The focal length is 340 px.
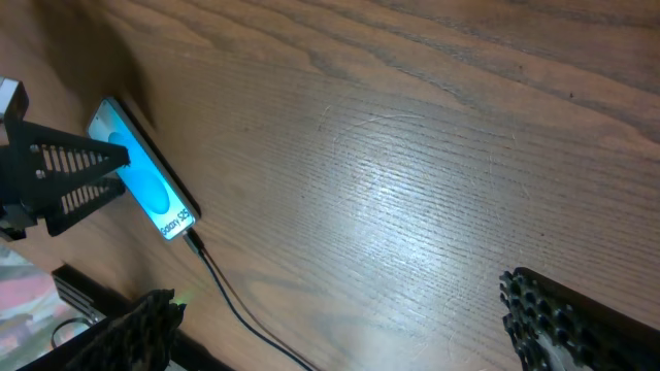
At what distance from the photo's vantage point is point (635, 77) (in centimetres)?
14.8

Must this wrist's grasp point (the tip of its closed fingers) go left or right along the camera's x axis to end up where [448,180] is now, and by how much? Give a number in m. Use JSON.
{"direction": "right", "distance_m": 0.074}

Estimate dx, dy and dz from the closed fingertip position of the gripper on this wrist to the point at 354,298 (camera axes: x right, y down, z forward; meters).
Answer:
(0.023, 0.060, 0.183)

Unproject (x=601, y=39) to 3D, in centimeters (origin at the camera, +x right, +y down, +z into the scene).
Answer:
(12.3, -6.4, 14.8)

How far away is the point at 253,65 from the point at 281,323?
0.805 feet

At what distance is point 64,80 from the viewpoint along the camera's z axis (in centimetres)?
34.0

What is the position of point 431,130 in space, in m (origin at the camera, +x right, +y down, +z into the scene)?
(0.062, -0.032, 0.197)

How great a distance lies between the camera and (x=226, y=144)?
0.275m

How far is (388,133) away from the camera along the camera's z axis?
0.209m

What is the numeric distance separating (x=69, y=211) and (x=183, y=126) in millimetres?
158

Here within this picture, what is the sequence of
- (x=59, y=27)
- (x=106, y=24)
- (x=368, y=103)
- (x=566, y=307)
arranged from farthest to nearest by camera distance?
(x=59, y=27) → (x=106, y=24) → (x=368, y=103) → (x=566, y=307)

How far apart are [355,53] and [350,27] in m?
0.015

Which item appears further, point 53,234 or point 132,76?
point 53,234

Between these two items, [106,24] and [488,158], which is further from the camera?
[106,24]

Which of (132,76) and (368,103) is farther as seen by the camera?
(132,76)

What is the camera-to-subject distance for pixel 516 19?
0.159 m

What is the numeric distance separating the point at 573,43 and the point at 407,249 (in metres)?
0.150

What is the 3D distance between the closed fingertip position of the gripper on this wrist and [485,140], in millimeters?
140

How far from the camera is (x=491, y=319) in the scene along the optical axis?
22.7 cm

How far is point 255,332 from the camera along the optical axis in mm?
363

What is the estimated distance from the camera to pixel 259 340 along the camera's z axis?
0.366 meters

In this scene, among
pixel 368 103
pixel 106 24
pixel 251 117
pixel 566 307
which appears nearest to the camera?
pixel 566 307

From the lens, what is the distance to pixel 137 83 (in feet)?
0.963

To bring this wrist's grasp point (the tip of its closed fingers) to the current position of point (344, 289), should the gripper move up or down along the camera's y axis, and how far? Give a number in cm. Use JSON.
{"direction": "down", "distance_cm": 5.2}

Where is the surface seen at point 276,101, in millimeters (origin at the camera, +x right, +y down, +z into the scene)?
(-35, -58, 237)

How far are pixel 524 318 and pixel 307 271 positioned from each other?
22.6cm

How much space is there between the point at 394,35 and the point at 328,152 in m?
0.086
